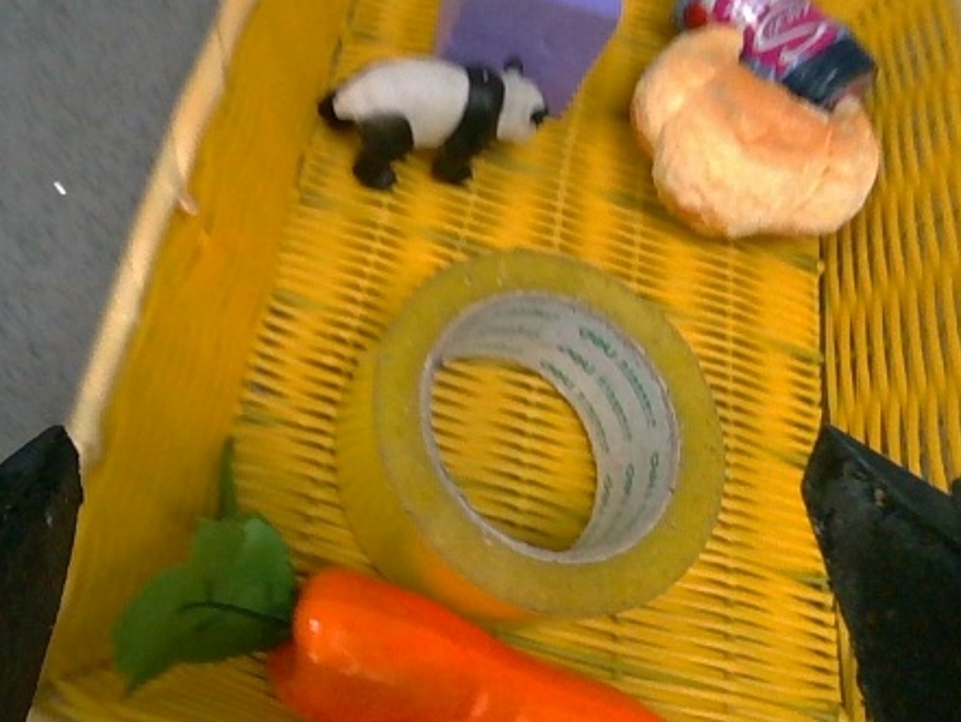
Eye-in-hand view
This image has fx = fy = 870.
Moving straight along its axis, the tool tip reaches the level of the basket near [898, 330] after 19cm.
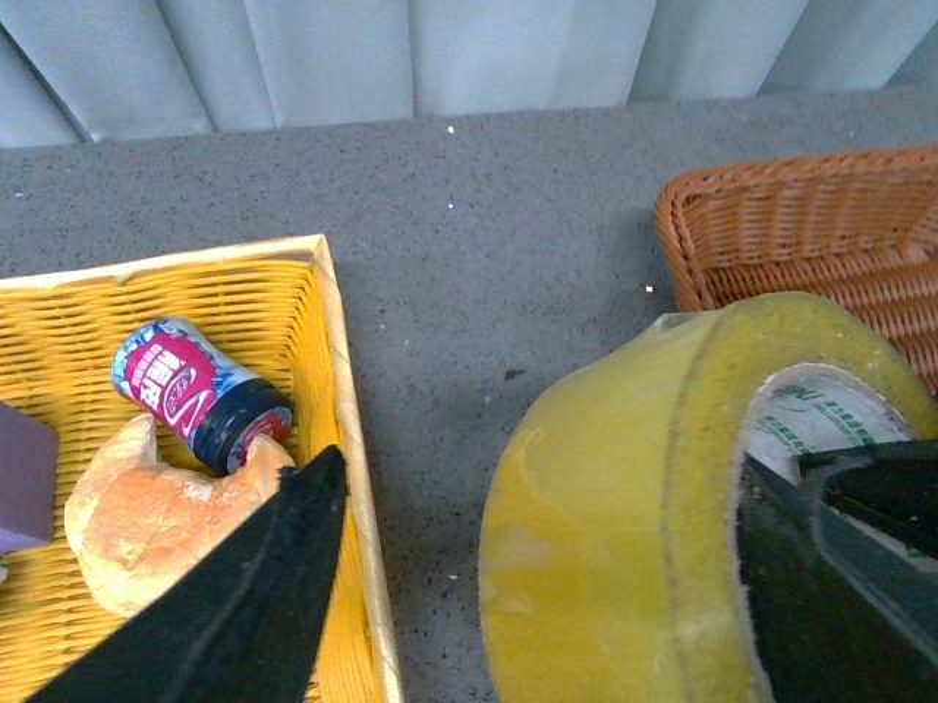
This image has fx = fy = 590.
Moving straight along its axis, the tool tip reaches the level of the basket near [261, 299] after 20cm.
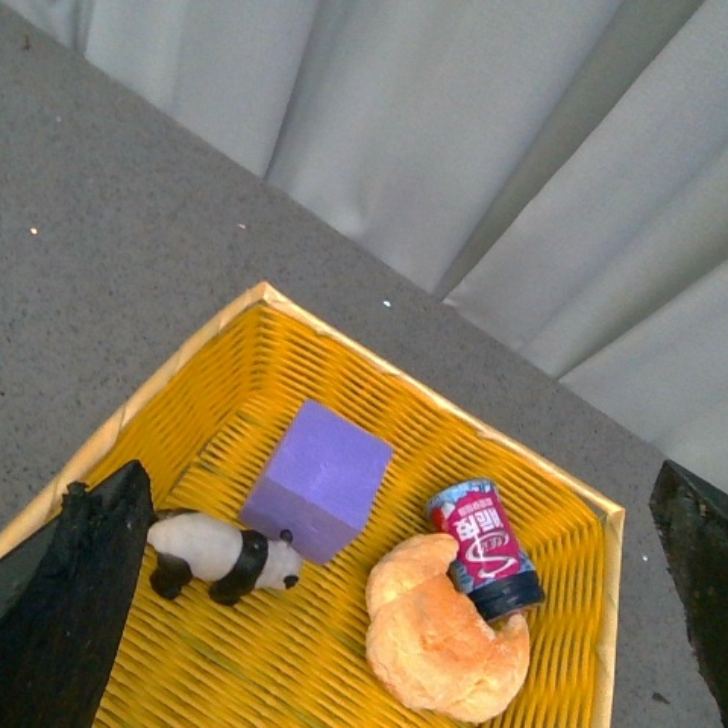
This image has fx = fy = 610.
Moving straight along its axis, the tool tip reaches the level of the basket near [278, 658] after 12cm.
